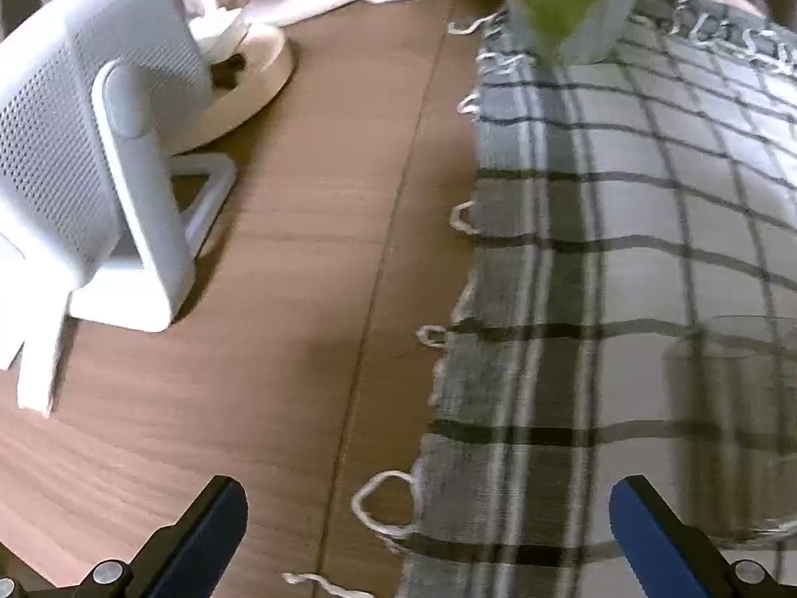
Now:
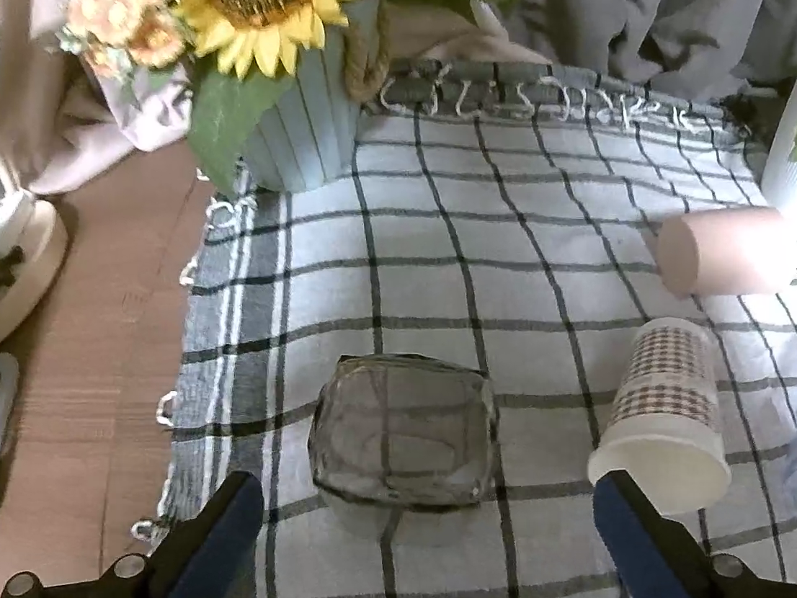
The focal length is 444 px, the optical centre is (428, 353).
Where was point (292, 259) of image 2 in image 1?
[583, 115]
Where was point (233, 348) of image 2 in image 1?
[542, 173]
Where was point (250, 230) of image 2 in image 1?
[532, 82]
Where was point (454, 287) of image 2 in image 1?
[727, 177]
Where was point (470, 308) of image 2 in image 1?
[741, 198]
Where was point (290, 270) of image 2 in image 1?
[584, 123]
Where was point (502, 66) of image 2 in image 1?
[731, 10]
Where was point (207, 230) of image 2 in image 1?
[481, 74]
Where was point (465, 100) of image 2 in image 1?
[700, 30]
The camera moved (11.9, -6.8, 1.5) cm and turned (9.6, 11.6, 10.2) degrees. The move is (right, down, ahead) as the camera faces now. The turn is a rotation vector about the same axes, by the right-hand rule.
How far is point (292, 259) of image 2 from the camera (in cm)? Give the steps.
Same point in image 1: (583, 115)
Lens distortion: too large to triangulate
Depth by eye ≈ 29.5 cm
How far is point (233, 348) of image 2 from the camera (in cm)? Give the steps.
Same point in image 1: (542, 173)
Lens distortion: too large to triangulate
Depth by eye ≈ 25.5 cm
